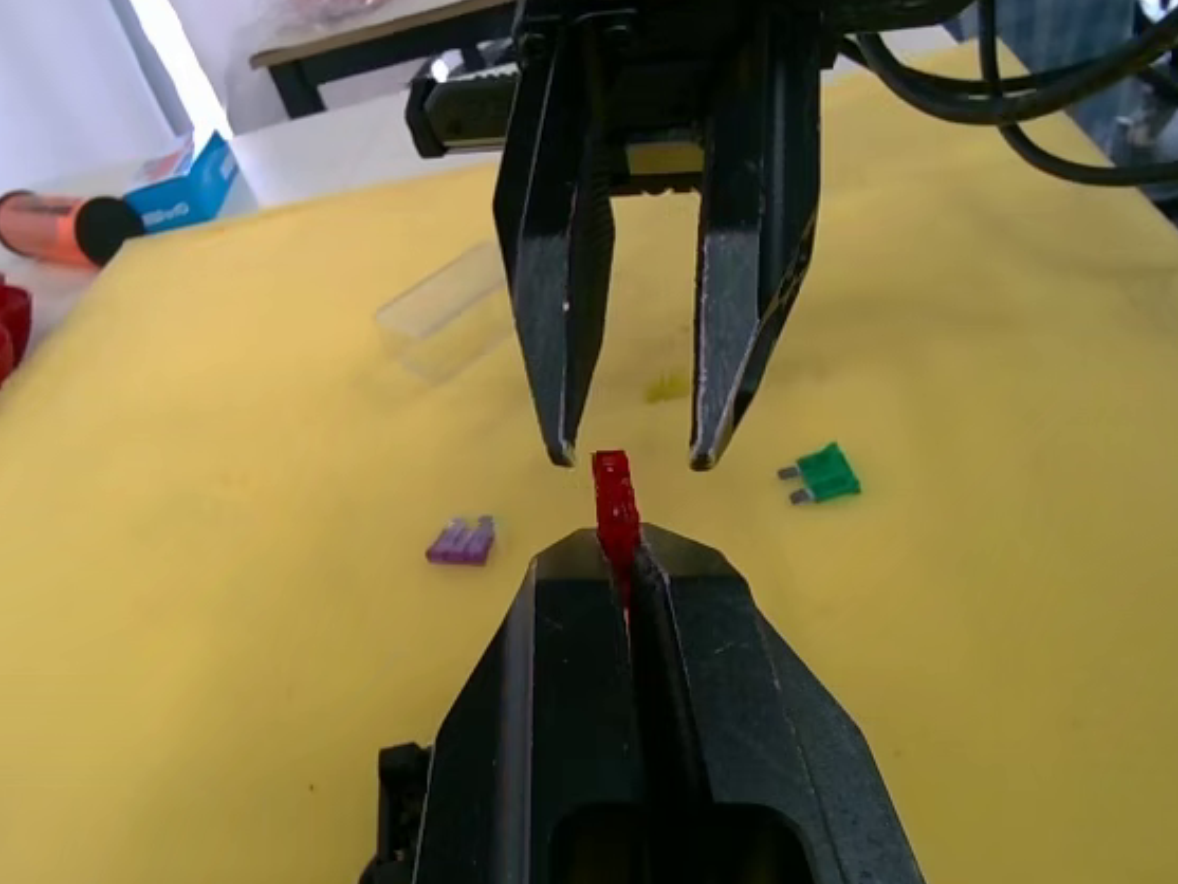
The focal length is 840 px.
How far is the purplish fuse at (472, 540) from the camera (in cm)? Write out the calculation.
Real span ≈ 1.8 cm
Endpoints: (436, 540), (493, 540)
Span in the image = 493 - 436 = 57 px
Distance = focal length · real span / span in the image = 840 · 1.8 / 57 = 26.5 cm
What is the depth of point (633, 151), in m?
0.151
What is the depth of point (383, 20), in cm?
109.3
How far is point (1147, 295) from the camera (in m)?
0.254
